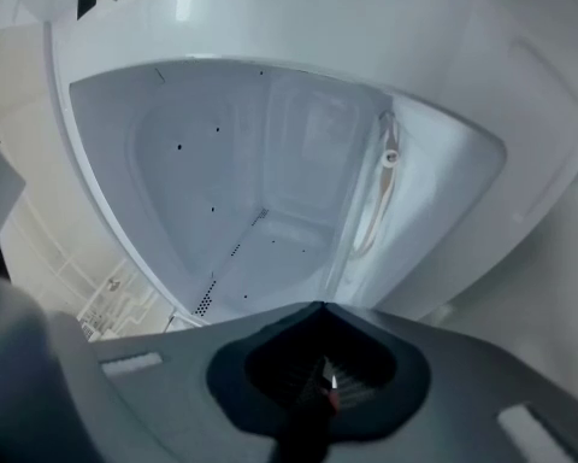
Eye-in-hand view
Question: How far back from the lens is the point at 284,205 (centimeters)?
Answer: 39 centimeters.

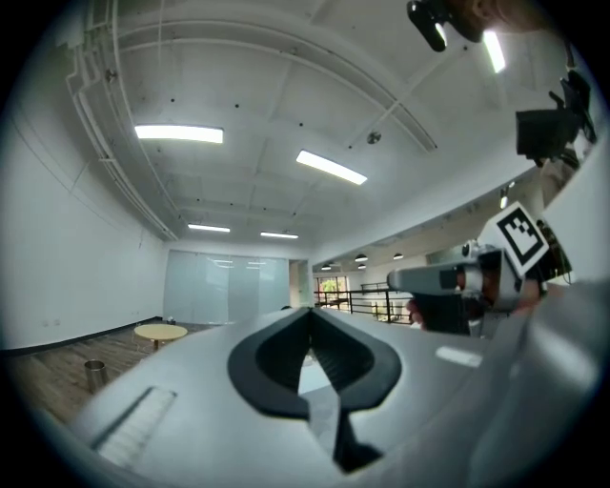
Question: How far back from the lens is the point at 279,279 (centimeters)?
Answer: 468 centimeters.

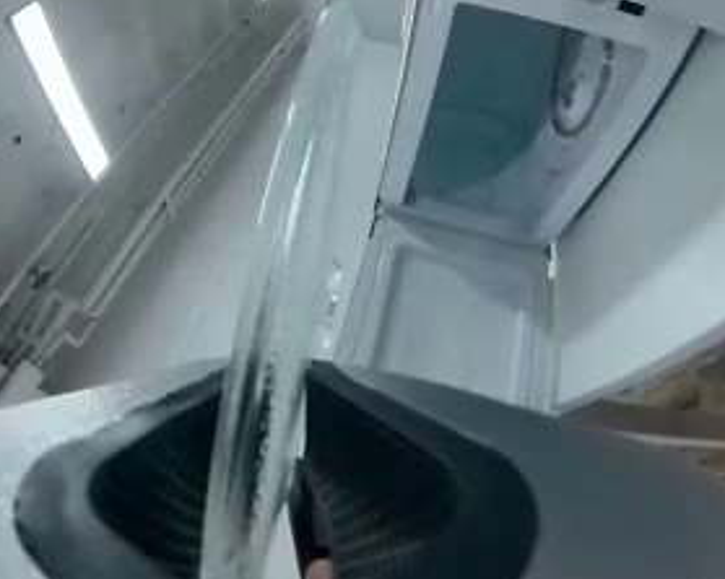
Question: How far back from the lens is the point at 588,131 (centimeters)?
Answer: 35 centimeters.

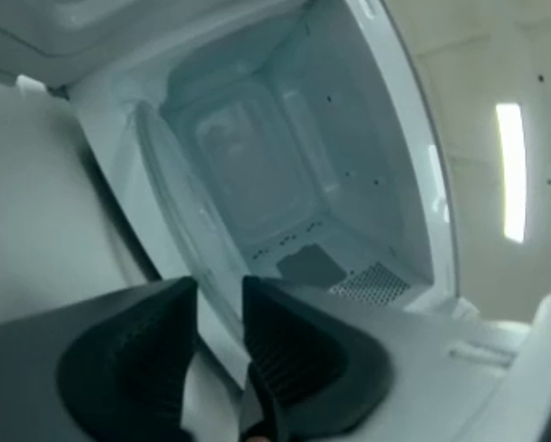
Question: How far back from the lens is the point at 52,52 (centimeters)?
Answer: 7 centimeters.

